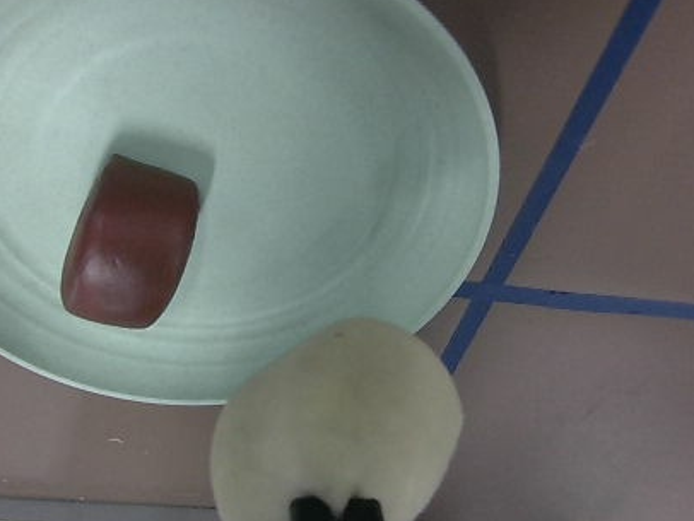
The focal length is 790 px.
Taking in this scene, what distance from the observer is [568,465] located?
0.440m

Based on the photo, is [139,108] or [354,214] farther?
[354,214]

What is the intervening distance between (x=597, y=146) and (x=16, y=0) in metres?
0.196

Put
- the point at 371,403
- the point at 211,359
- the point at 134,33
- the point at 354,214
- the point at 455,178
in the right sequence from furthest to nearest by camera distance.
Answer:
the point at 211,359, the point at 354,214, the point at 455,178, the point at 134,33, the point at 371,403

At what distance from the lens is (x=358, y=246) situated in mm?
301

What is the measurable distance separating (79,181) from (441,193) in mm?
125

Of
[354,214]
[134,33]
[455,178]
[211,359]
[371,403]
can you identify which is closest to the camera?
[371,403]

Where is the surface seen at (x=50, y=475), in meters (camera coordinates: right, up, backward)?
(-0.153, -0.111, -0.396)

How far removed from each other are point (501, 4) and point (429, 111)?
0.125ft

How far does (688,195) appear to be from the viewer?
30.7 centimetres

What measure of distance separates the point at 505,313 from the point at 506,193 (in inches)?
2.69

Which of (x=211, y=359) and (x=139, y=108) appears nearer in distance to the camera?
(x=139, y=108)

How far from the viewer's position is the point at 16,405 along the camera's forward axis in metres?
0.353

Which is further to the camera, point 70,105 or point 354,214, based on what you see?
point 354,214

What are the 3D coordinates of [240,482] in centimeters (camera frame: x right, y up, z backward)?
(-2.3, -4.8, -17.0)

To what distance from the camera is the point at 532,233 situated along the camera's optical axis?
0.312 meters

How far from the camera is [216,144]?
0.263 metres

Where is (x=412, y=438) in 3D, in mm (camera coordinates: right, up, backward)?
(14, -39, -174)

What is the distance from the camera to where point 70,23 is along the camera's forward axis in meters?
0.225

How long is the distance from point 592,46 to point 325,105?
85mm

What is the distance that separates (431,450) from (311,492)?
1.28 inches

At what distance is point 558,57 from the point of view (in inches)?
10.15

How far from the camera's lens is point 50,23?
22.4 centimetres
